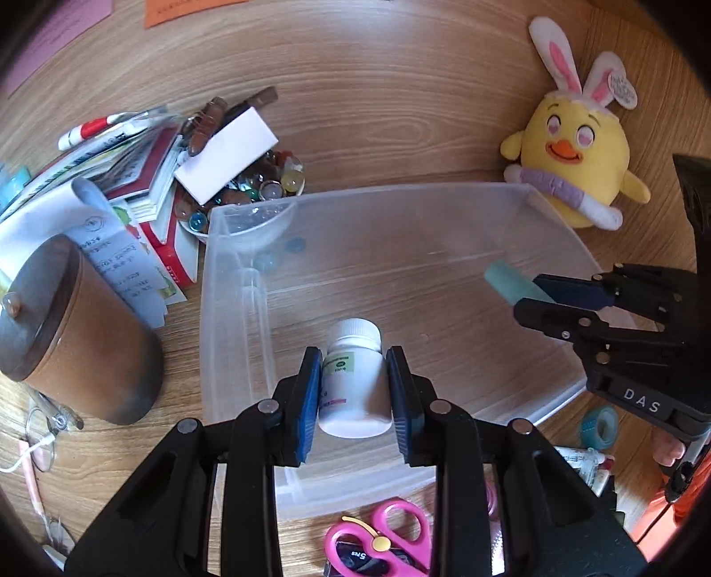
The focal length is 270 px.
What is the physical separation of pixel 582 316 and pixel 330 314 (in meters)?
0.16

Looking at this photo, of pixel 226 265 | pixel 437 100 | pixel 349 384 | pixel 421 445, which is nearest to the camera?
pixel 421 445

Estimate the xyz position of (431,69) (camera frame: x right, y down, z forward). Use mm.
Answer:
(78, -222, 206)

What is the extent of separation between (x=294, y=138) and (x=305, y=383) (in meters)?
0.23

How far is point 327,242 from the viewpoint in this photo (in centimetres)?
19.8

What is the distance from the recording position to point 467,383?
170 millimetres

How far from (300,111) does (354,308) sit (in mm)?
185

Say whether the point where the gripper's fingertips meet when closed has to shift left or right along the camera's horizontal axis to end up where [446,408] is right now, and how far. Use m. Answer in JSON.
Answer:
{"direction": "right", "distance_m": 0.029}

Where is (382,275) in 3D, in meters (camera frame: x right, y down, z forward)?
(0.022, -0.009, 0.218)

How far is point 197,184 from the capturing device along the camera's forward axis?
0.16m

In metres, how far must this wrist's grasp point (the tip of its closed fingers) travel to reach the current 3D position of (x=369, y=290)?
0.09

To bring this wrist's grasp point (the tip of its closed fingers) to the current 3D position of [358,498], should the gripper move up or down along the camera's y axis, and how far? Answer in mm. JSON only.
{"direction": "down", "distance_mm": 36}

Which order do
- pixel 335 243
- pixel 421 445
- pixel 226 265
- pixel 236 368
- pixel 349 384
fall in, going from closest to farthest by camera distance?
1. pixel 421 445
2. pixel 349 384
3. pixel 236 368
4. pixel 226 265
5. pixel 335 243

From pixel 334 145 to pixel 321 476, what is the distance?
0.28 metres

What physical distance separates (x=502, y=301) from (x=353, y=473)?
0.18 m

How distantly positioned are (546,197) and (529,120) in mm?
145

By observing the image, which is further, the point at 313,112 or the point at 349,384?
the point at 313,112

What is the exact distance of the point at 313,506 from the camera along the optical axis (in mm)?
68

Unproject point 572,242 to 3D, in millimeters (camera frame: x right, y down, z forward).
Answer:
(173, -36, 165)

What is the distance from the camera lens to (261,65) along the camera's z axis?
16.3 centimetres

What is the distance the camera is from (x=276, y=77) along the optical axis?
176 mm

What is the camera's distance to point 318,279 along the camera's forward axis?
213mm

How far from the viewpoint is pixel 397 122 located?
250 millimetres

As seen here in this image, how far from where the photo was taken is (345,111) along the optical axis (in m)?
0.23

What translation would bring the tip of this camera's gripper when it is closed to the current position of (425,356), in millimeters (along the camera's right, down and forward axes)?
(49, 13, 51)

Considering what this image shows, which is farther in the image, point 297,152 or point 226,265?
point 297,152

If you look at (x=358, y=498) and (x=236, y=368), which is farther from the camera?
(x=236, y=368)
